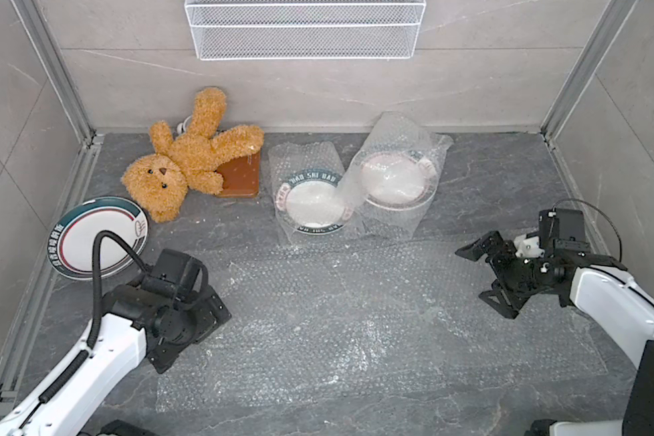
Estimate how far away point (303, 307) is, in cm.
92.8
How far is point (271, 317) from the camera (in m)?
0.907
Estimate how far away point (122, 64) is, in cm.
111.3
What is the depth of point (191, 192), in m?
1.085
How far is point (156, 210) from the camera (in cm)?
103.7
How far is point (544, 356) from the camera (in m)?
0.873
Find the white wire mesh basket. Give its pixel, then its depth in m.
(336, 6), 0.873 m
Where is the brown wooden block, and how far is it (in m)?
(241, 174), 1.107 m
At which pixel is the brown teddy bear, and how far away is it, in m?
(158, 180), 1.019 m
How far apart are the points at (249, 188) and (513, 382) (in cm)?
63.7
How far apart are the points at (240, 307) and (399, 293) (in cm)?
30.8
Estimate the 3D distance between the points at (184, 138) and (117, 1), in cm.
31.0
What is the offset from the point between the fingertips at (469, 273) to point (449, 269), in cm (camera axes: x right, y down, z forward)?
-1.2, 0.8, 7.6
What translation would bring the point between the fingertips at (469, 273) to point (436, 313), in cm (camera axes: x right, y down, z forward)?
-5.8, 7.9, 1.1
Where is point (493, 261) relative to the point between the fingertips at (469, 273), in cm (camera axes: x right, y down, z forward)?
0.4, -4.1, -10.4
